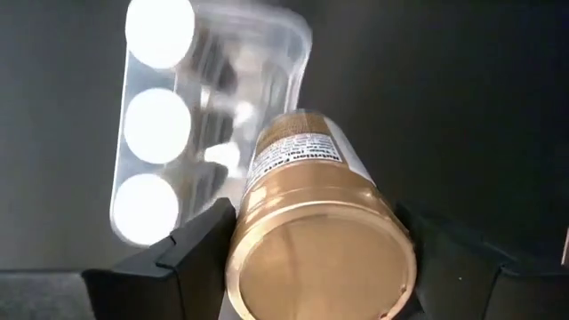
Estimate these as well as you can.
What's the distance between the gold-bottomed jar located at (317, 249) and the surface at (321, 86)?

~24.6 cm

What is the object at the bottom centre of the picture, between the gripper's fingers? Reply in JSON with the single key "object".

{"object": "jar"}

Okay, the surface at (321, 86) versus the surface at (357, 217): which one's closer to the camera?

the surface at (357, 217)

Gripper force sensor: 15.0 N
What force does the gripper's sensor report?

The gripper's sensor reports a force of 15.0 N.

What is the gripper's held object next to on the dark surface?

It is next to a clear plastic container.

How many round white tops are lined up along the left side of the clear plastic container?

There are three round white tops.

